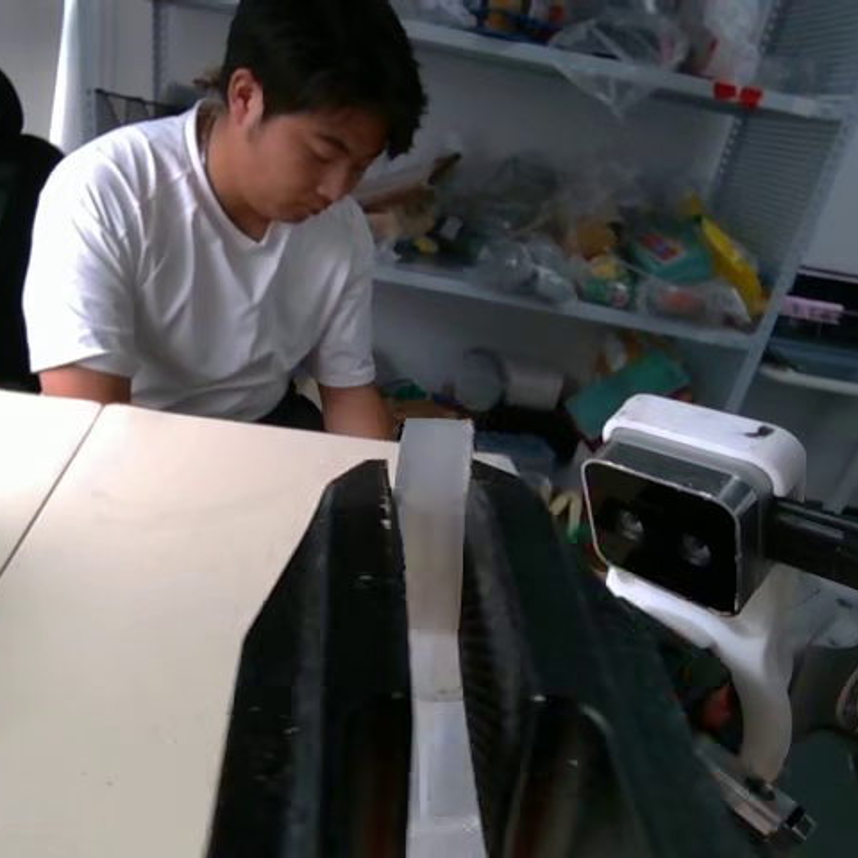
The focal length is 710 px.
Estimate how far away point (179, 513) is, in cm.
51.0
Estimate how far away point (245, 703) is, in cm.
6.2
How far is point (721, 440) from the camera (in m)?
0.168
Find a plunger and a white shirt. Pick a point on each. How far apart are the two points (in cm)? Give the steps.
Plunger: at (433, 538), depth ≈ 8.6 cm
White shirt: at (226, 269), depth ≈ 87.0 cm
Gap in the image plane ≈ 26.9 cm
Depth gap = 87.0 - 8.6 = 78.4 cm
Total distance = sqrt(gap in the image plane^2 + depth gap^2) = sqrt(26.9^2 + 78.4^2) = 82.9 cm
